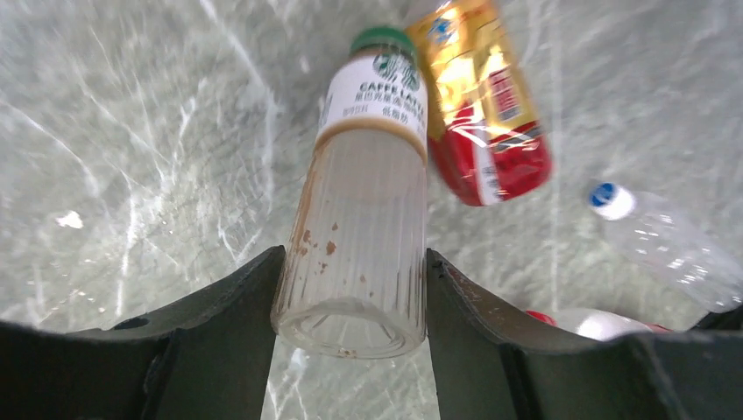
If tape were laid horizontally from the left edge of the picture, which would it reach only using more tape, the green cap located at (380,35) or the bottle located at (651,232)?
the bottle
A person stands across from the camera looking straight at it. To that person, is the green cap located at (380,35) on the right or left side of the bottle located at (651,232)?
right
Turn the image upside down: which of the green cap located at (380,35) or the bottle located at (651,232) would now appear higher?
the bottle
When rendering a z-buffer whose values increase with distance from the camera, which has the smaller value, the bottle located at (651,232) or the green cap located at (380,35)?
the green cap
